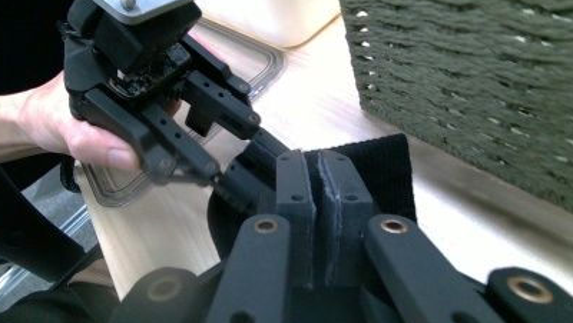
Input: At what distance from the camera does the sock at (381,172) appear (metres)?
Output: 0.13 metres or so.
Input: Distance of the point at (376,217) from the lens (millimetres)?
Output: 76 millimetres, roughly.
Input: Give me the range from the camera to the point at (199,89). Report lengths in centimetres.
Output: Somewhere near 18 centimetres.
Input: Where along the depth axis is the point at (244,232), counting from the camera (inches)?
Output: Maybe 3 inches.
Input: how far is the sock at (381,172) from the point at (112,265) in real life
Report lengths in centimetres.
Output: approx 19 centimetres
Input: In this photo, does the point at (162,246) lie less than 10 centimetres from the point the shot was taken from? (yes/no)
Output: no
